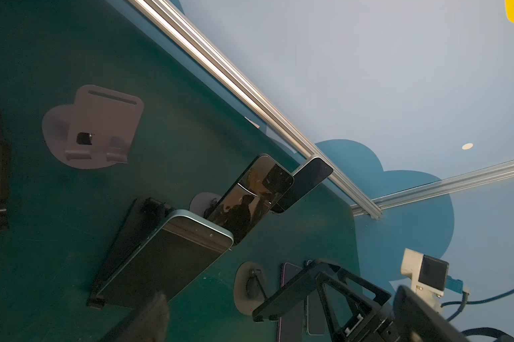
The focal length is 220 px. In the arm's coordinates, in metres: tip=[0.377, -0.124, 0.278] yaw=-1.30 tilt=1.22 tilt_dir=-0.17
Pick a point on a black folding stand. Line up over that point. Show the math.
Black folding stand: pixel (120, 242)
Going straight down, the gripper lands at: (88, 312)
Offset right in the picture ≈ 0.007 m
Offset up in the picture ≈ 0.069 m
Picture right, in the arm's axes = (cos(yaw), sin(yaw)) = (cos(-1.30), sin(-1.30)) = (0.267, -0.964)
Picture up, in the arm's axes = (-sin(yaw), cos(yaw)) = (0.964, 0.267)
Move = offset right * picture right + offset up * picture up = 0.007 * (0.267, -0.964) + 0.069 * (0.964, 0.267) = (0.068, 0.012) m
Target = tip + move = (0.377, -0.124) + (0.068, 0.012) = (0.445, -0.112) m
Distance to move = sqrt(0.068^2 + 0.012^2) = 0.069 m
Lined up to begin with (within 0.02 m)? 0.069 >= 0.02, so no
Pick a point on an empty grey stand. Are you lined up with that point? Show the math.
Empty grey stand: pixel (99, 125)
Going straight down, the gripper lands at: (88, 312)
Offset right in the picture ≈ -0.066 m (measured in the arm's xy plane; from this camera angle, the point appears right of the landing spot)
Offset up in the picture ≈ 0.158 m
Picture right, in the arm's axes = (cos(yaw), sin(yaw)) = (cos(-1.30), sin(-1.30)) = (0.267, -0.964)
Picture up, in the arm's axes = (-sin(yaw), cos(yaw)) = (0.964, 0.267)
Move = offset right * picture right + offset up * picture up = -0.066 * (0.267, -0.964) + 0.158 * (0.964, 0.267) = (0.135, 0.106) m
Target = tip + move = (0.377, -0.124) + (0.135, 0.106) = (0.512, -0.018) m
Distance to move = sqrt(0.135^2 + 0.106^2) = 0.172 m
Lined up (within 0.02 m)? 0.172 >= 0.02, so no
